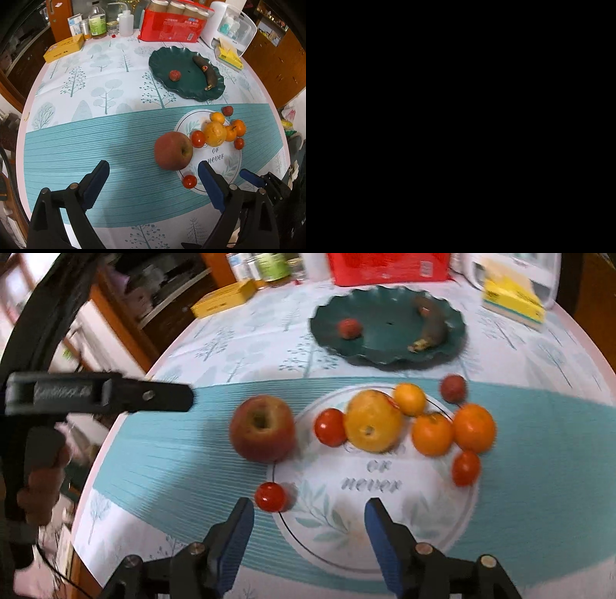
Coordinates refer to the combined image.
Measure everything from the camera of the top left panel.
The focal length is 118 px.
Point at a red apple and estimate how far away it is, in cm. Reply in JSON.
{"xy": [173, 150], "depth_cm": 17.2}
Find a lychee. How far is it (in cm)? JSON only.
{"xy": [174, 75], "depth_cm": 27.6}
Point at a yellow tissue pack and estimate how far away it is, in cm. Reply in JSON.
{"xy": [229, 57], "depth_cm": 35.4}
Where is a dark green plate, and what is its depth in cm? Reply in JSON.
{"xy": [191, 84], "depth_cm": 30.0}
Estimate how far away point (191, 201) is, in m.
0.196
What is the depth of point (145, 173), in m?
0.209
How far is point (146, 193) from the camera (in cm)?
19.5
